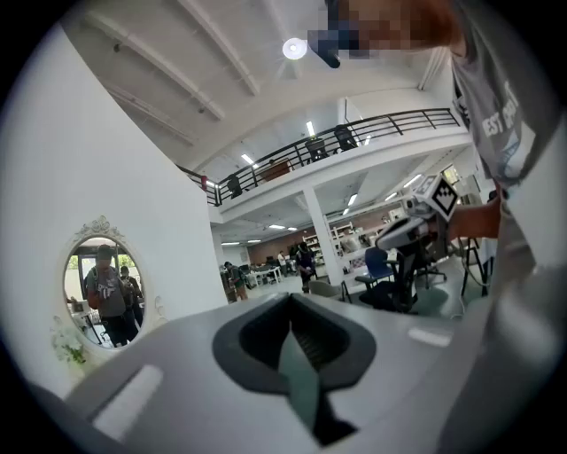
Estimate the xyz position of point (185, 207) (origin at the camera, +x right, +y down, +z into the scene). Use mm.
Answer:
(-926, -183, 1037)

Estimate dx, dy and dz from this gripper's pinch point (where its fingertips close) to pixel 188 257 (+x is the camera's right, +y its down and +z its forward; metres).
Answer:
(-0.815, 0.196, 0.818)

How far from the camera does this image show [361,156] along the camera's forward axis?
8.610 feet

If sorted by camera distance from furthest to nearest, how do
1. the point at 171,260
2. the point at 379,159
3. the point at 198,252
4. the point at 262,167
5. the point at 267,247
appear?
the point at 267,247 → the point at 262,167 → the point at 379,159 → the point at 198,252 → the point at 171,260

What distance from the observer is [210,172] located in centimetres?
516.0

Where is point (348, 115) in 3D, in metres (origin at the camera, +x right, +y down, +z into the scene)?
(2.113, -3.846, 3.562)

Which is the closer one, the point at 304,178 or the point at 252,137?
the point at 304,178

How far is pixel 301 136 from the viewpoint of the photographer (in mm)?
4669

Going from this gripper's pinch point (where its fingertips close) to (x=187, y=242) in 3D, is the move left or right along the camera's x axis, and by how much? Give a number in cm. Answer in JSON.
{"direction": "left", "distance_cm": 84.7}

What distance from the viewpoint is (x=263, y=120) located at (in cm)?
345.4

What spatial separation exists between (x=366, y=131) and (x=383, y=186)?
197.1 centimetres

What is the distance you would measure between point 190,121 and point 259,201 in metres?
3.991

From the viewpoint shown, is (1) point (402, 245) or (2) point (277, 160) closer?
(1) point (402, 245)

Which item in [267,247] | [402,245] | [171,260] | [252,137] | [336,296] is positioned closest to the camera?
[402,245]

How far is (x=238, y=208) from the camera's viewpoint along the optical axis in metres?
3.405

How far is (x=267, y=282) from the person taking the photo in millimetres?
6050

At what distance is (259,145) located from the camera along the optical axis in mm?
4718

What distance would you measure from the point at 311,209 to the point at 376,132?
3.001 meters

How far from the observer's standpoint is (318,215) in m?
2.760

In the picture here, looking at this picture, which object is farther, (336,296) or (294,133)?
(294,133)

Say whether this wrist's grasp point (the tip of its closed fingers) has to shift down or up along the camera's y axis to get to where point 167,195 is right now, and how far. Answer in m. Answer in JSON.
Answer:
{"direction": "up", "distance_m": 0.315}

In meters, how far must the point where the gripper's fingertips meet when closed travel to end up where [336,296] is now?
1.854

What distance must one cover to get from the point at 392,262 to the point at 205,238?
7.370 feet

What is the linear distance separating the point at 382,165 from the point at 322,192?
1.755 metres

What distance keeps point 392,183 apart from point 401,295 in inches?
169.32

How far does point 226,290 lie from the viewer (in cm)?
423.2

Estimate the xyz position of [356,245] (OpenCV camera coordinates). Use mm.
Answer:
(1728, 453, 3094)
